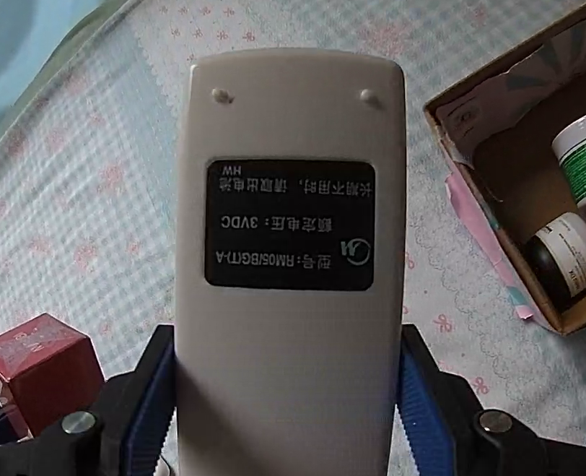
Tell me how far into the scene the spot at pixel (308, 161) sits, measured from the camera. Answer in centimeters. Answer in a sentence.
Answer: Measured from the camera, the spot at pixel (308, 161) is 9.9 centimeters away.
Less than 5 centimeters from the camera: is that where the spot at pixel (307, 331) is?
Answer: no
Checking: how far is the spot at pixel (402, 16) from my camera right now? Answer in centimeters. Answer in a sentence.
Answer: The distance from the camera to the spot at pixel (402, 16) is 39.4 centimeters.
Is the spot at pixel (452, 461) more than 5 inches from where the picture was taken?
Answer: no
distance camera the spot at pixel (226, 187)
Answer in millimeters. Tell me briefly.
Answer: The depth of the spot at pixel (226, 187) is 100 millimeters.
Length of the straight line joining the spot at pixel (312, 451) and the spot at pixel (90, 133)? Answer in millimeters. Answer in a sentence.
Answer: A string stretched from the spot at pixel (312, 451) to the spot at pixel (90, 133) would measure 573 millimeters.
